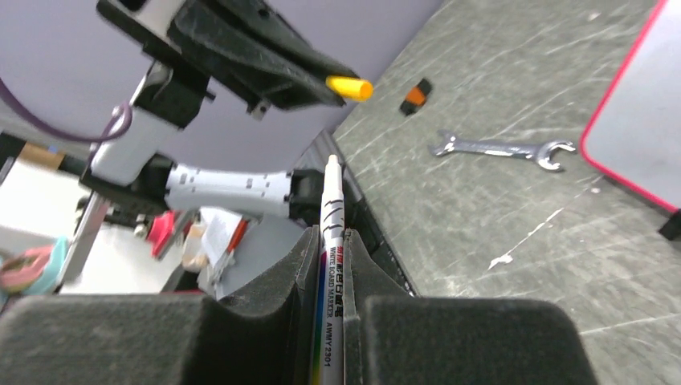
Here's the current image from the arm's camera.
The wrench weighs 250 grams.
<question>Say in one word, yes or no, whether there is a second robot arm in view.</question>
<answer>Yes</answer>
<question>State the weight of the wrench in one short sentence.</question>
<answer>The wrench weighs 250 grams.</answer>
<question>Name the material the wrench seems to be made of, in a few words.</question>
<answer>Shiny metal</answer>
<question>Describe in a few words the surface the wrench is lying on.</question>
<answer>A scuffed, flat grey surface</answer>
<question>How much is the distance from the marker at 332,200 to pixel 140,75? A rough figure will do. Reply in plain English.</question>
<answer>That's roughly 69 centimeters.</answer>
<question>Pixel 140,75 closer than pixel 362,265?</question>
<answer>No.</answer>
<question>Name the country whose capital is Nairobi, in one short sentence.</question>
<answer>Nairobi is the capital of Kenya.</answer>
